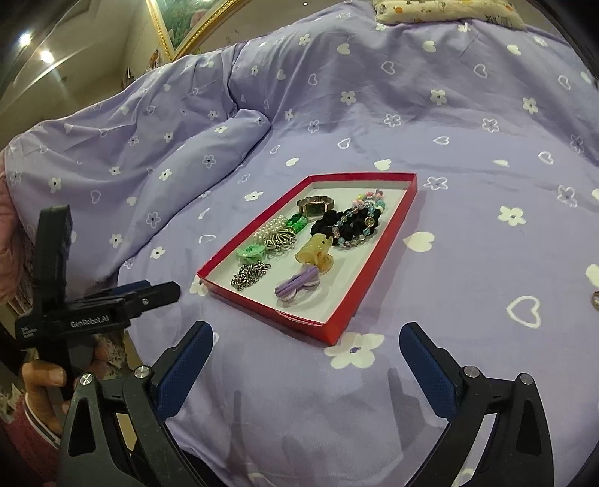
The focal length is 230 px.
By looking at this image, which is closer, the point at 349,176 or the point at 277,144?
the point at 349,176

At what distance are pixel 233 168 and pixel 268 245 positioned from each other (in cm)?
50.7

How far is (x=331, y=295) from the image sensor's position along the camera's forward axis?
0.217 meters

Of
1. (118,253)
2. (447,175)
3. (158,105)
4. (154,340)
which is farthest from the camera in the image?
(158,105)

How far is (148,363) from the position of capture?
23.9cm

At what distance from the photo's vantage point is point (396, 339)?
0.148 meters

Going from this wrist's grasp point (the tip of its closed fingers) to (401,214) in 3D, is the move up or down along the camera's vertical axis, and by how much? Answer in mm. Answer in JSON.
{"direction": "up", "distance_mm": 89}

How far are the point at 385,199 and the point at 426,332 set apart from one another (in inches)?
9.01

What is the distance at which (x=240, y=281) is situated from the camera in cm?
27.6

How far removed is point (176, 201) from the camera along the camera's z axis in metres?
0.576

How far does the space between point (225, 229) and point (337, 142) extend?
1.156ft

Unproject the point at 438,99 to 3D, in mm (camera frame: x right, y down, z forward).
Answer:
(315, -368, 377)

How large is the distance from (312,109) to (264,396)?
0.694m

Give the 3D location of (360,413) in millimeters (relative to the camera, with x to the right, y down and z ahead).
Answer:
(34, 94, 113)

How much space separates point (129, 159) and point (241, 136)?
0.402 meters

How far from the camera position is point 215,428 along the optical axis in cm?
12.8

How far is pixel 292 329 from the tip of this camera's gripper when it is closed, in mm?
60

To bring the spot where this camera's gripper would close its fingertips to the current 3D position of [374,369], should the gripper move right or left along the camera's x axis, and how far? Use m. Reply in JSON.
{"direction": "right", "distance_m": 0.045}

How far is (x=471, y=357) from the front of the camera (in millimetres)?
120

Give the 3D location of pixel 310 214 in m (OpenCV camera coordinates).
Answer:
(0.009, -0.065, 0.344)

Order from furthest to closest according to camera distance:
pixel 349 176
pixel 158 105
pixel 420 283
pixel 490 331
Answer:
1. pixel 158 105
2. pixel 349 176
3. pixel 420 283
4. pixel 490 331

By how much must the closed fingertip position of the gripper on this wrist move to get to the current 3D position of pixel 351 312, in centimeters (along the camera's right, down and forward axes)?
(3.8, 0.9, 5.4)

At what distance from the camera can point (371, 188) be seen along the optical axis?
14.53 inches

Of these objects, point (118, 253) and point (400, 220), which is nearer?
point (400, 220)

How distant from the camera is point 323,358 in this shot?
0.154 m

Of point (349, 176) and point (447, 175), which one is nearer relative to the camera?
point (447, 175)

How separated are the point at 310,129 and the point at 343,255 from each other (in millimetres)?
514
